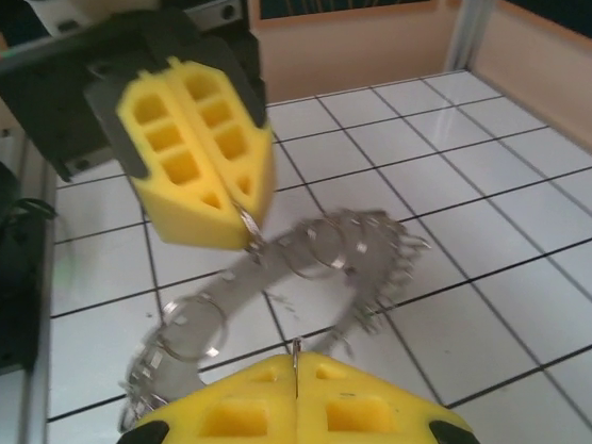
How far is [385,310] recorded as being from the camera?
40.2cm

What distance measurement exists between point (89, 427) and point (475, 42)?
835mm

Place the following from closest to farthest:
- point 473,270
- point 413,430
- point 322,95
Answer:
point 413,430 → point 473,270 → point 322,95

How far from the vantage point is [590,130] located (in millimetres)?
629

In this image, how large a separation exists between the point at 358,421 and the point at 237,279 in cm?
7.6

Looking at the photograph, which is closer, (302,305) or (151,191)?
(151,191)

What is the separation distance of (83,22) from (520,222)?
0.486m

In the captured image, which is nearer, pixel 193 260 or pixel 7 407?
pixel 7 407

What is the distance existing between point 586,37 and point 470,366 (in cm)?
52.9

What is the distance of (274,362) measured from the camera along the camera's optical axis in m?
0.084

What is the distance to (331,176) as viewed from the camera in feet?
1.791

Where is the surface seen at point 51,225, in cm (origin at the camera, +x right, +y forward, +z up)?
(-27.9, 47.3, -0.4)

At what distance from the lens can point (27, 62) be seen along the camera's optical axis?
135 mm

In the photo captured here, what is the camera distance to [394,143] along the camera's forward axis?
602mm

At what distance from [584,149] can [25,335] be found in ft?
2.364

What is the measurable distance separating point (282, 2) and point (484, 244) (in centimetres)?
45.7

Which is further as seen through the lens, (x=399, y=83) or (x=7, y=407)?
(x=399, y=83)

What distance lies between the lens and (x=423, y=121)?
64.5 cm

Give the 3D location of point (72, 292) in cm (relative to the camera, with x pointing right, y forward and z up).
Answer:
(-22.1, 41.0, -7.0)

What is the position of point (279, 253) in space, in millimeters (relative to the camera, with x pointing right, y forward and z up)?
(-6, 142, -11)

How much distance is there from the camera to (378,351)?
1.218ft

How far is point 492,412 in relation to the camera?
336mm

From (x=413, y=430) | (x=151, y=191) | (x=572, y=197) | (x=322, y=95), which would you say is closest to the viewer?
(x=413, y=430)
